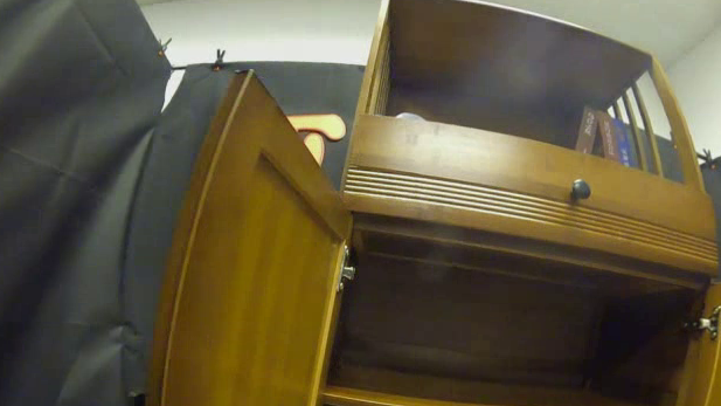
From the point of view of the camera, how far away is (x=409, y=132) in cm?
48.5

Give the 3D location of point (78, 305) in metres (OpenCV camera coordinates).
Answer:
(-0.709, 0.250, 0.711)

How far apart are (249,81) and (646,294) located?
28.87 inches

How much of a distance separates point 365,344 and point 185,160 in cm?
82.9

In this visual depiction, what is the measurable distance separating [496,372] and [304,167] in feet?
2.227

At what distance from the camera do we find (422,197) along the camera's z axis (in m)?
0.437

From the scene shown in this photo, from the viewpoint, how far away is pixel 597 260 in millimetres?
408

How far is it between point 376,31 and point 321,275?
1.758 feet

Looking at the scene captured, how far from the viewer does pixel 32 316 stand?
57.6cm

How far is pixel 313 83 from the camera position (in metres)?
1.201

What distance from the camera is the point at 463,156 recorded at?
0.464 m

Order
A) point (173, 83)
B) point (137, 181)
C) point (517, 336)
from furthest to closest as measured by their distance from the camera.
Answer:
point (173, 83)
point (137, 181)
point (517, 336)

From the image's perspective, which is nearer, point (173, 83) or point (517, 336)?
point (517, 336)

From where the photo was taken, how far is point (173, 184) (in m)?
1.034

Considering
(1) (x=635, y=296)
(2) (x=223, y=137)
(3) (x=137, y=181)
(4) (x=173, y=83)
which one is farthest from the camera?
(4) (x=173, y=83)

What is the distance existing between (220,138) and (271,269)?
0.374 ft

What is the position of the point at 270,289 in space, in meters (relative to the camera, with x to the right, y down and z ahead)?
(-0.062, 0.066, 0.242)

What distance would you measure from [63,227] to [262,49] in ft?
3.331

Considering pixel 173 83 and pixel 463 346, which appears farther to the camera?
pixel 173 83

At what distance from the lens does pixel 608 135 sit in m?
0.706

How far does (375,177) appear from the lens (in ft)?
1.481

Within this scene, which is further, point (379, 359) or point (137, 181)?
point (137, 181)

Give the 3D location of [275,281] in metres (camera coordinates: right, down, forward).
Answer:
(-0.060, 0.061, 0.249)
